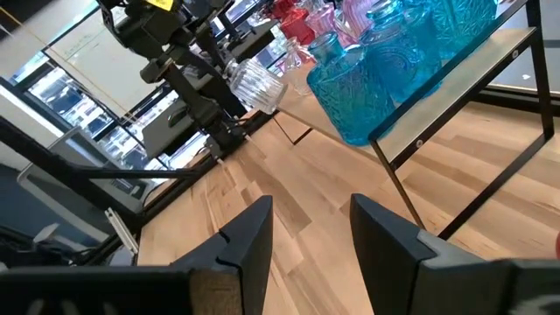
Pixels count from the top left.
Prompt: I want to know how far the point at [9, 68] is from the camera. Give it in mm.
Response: 2701 mm

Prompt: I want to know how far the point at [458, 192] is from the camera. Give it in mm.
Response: 358 mm

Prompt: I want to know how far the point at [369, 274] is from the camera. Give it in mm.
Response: 86 mm

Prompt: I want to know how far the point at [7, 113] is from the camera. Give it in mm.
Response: 2642 mm

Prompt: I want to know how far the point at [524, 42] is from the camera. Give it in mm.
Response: 267 mm

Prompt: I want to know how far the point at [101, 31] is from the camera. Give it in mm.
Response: 2701 mm

